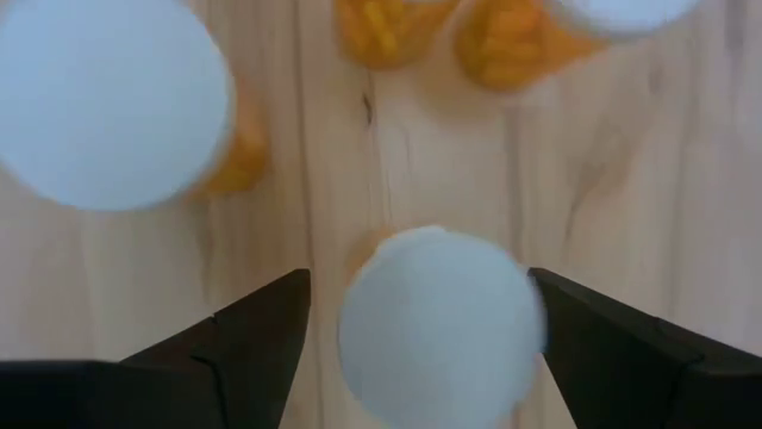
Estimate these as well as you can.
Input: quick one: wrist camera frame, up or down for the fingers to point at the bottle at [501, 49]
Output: up
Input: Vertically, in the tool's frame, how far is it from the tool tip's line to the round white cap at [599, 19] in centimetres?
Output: up: 6.7cm
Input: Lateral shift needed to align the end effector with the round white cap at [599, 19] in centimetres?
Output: right: 3.7cm
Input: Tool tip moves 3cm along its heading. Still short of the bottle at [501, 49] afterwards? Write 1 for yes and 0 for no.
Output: 1
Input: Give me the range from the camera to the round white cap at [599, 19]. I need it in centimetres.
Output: 8.4cm
